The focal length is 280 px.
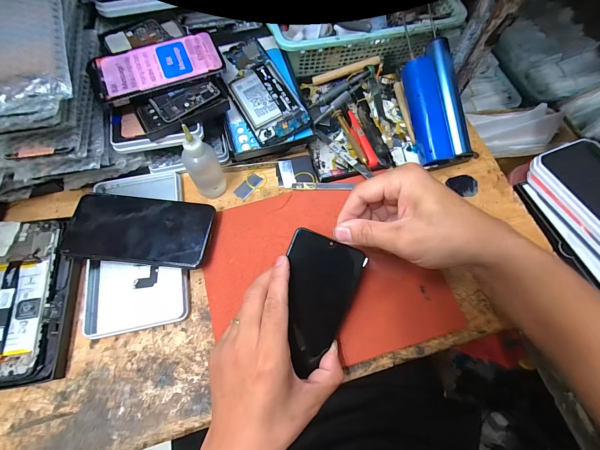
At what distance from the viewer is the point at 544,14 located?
2.070 feet

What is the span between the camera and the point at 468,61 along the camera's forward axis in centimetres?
34.8

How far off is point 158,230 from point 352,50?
0.35 meters

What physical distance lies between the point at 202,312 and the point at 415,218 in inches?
9.17

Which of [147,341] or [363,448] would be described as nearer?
[147,341]

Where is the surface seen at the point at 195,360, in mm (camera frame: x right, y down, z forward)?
(-106, 136, 286)

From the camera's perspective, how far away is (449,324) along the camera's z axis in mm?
299

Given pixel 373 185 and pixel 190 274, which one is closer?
pixel 373 185

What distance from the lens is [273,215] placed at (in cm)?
34.4

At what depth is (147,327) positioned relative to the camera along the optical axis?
11.63 inches

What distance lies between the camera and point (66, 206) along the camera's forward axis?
13.67 inches

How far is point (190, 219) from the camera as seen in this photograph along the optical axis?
0.32 metres

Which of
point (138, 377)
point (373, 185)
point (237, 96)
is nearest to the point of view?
point (373, 185)

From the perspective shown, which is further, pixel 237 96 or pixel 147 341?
pixel 237 96

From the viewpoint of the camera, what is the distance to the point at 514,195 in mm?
360

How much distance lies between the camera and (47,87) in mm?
234

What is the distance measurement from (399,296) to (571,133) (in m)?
0.47

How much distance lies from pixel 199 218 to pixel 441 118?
0.31 metres

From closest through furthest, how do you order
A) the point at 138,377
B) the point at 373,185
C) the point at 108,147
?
the point at 373,185 → the point at 138,377 → the point at 108,147

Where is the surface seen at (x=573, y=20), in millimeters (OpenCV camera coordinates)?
(571, -428, 594)

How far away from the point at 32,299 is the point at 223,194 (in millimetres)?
221

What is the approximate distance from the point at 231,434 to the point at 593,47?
889 millimetres

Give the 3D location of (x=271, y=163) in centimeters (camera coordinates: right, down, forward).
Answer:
(-3.6, -8.0, 36.8)
